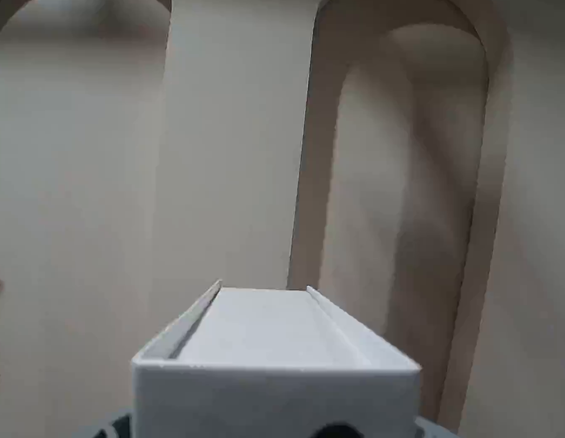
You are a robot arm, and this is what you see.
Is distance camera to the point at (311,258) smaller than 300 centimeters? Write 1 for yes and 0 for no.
1
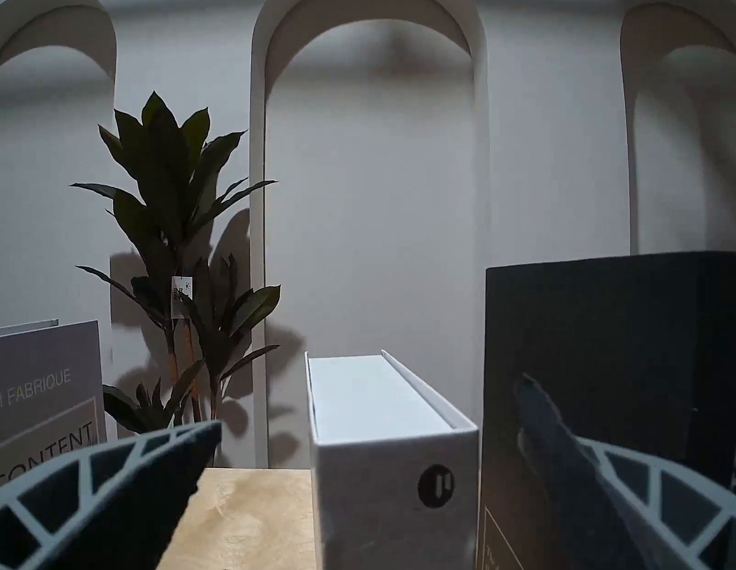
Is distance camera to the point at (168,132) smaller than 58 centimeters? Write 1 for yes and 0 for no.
0
